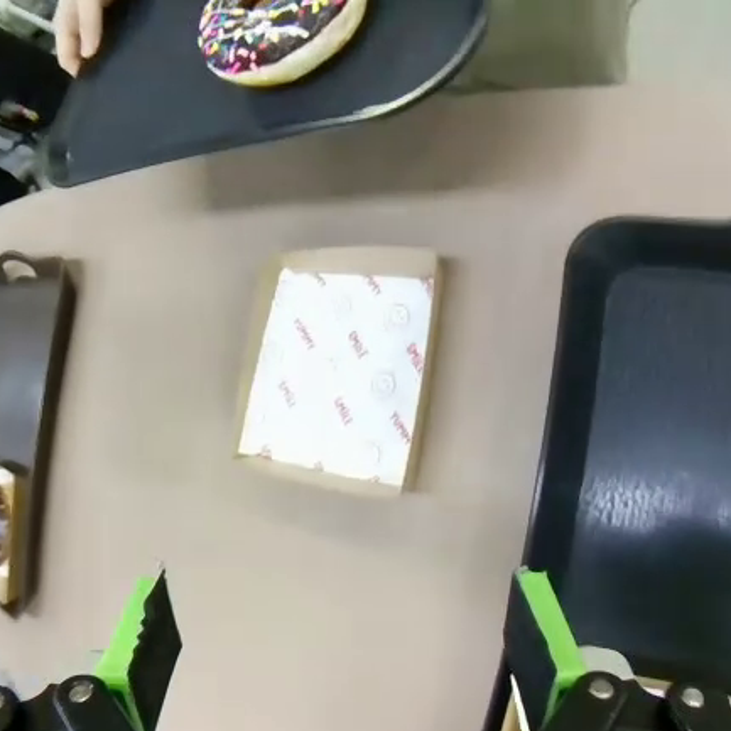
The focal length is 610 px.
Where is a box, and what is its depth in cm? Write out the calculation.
Location: (343, 373)
Edge pixels: (321, 484), (353, 247)
Size in the image = √((353 - 321)² + (484 - 247)²) = 239 px
Real size ≈ 16.0 cm
Depth = focal length × real size / size in the image = 610 × 16.0 / 239 = 40.8 cm
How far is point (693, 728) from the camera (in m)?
0.08
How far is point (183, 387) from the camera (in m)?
0.48
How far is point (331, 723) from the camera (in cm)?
37.9
